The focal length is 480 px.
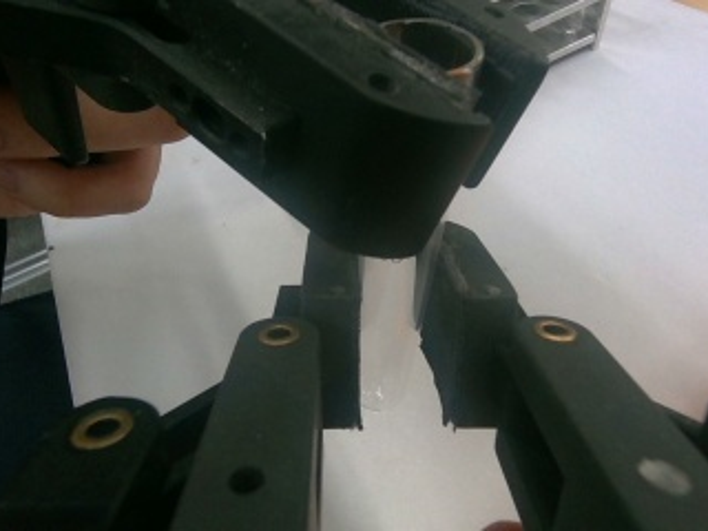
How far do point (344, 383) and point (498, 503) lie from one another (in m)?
0.130

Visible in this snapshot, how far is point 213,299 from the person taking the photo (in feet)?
0.824

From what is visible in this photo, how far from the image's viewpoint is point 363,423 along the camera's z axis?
7.93 inches

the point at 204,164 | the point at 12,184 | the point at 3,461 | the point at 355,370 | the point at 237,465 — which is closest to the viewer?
the point at 237,465

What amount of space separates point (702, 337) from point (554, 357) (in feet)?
0.609

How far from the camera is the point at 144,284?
10.38 inches

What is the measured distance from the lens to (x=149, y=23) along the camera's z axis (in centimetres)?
6.6

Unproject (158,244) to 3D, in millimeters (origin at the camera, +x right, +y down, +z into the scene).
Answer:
(-115, -12, 282)

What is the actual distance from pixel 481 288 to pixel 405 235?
18 mm

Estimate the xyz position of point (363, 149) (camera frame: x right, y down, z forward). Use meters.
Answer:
(0.001, -0.014, 0.057)

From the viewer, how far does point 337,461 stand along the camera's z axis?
19.3 centimetres

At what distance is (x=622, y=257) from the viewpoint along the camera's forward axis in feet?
0.776

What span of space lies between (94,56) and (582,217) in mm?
246

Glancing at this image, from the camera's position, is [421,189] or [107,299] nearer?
[421,189]

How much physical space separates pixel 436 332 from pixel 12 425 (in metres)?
0.273

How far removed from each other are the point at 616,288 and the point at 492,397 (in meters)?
0.176

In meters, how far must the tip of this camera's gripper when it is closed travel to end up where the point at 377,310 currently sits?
0.025

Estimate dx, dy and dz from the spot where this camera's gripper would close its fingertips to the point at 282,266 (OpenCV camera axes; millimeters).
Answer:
(-47, -6, 147)

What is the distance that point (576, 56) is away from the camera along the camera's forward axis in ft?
1.136

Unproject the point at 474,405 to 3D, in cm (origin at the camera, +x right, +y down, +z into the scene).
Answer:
(2.1, 2.4, 8.2)

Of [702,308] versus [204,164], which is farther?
[204,164]

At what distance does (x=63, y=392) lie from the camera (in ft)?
0.882

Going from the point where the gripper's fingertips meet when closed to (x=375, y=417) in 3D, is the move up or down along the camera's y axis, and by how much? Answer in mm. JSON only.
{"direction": "down", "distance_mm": 57}

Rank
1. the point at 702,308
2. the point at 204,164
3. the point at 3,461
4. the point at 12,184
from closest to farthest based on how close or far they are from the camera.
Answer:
the point at 12,184 → the point at 702,308 → the point at 3,461 → the point at 204,164

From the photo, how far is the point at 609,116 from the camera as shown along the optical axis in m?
0.303

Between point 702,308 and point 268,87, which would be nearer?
point 268,87

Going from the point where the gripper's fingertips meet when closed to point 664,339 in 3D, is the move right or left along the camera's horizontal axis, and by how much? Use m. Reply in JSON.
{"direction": "right", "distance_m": 0.126}
